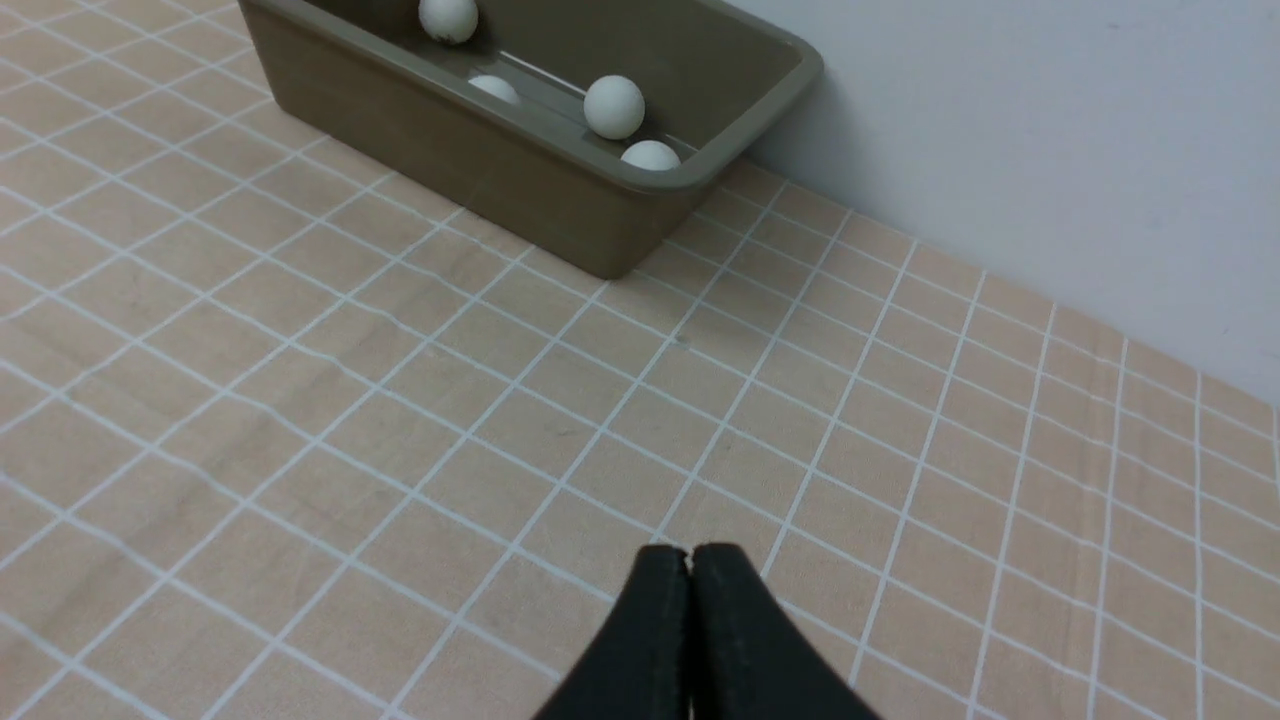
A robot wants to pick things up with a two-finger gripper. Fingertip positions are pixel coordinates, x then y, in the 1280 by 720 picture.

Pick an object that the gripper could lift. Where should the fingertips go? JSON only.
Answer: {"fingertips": [[566, 107], [653, 145]]}

